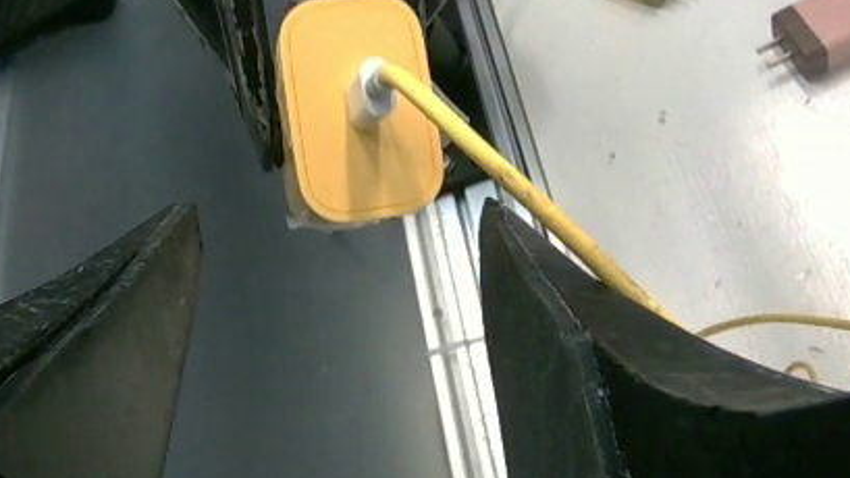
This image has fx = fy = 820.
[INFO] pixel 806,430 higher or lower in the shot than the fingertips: Lower.
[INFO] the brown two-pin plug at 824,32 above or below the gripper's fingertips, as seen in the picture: Above.
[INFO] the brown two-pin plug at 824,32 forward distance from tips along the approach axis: 266 mm.
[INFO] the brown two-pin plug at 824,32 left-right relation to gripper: Right.
